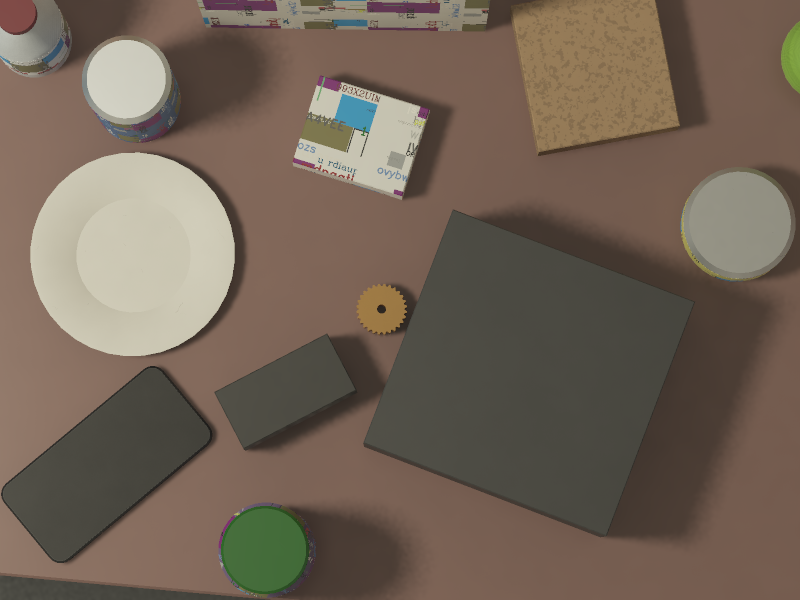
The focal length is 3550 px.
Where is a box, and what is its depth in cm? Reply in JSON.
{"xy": [361, 137], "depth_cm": 269.1}
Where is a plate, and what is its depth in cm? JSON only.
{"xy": [132, 254], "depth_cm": 270.8}
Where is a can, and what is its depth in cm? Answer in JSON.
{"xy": [738, 224], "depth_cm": 267.9}
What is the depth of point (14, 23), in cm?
258.5
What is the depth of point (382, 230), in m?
2.714
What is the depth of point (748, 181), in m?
2.682
